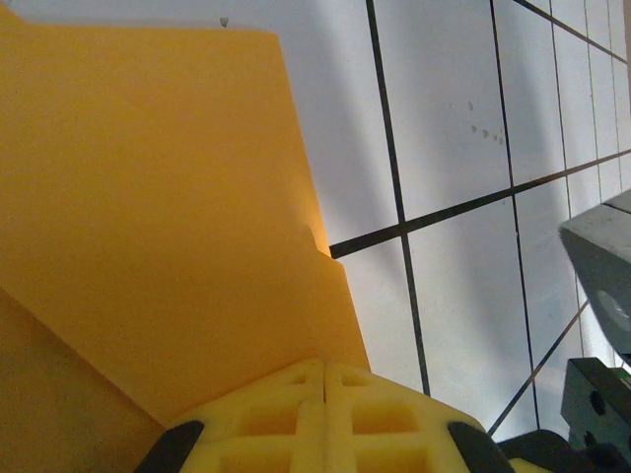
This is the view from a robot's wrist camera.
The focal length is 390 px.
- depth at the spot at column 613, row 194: 37.4 centimeters
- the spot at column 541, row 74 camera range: 23.4 centimeters
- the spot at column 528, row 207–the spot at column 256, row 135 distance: 17.9 centimeters
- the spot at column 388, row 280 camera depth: 12.3 centimeters
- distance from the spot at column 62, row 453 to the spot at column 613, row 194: 46.2 centimeters
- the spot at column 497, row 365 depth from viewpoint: 17.7 centimeters
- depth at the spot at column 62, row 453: 6.2 centimeters
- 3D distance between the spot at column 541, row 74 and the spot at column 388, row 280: 19.5 centimeters
